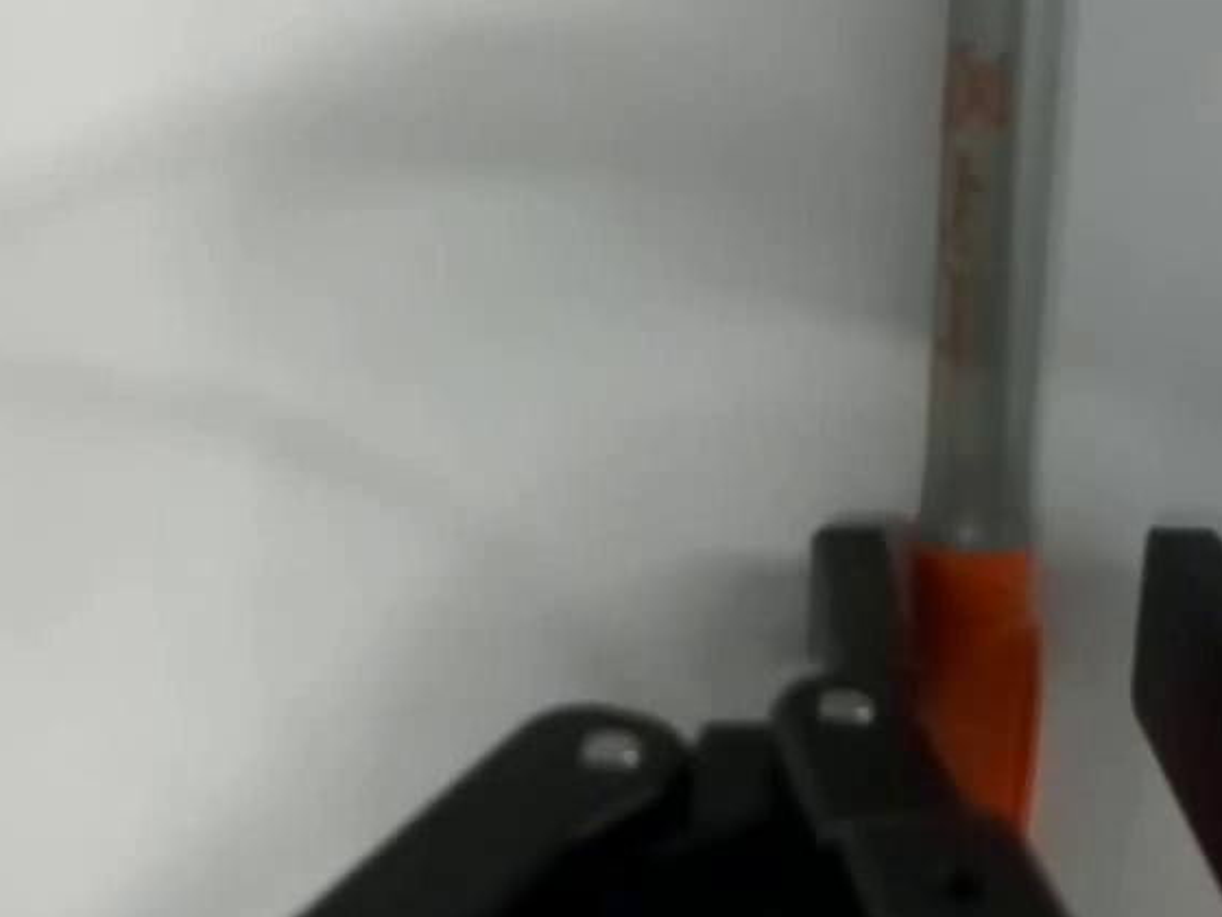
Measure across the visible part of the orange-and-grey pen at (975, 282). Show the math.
Physical span ≈ 1.1 cm
Endpoints: (936, 281), (1045, 285)
Span in the image = √((1045 - 936)² + (285 - 281)²) = 109 px
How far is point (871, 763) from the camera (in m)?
0.121
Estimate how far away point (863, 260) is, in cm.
16.3
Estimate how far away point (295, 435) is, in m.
0.161
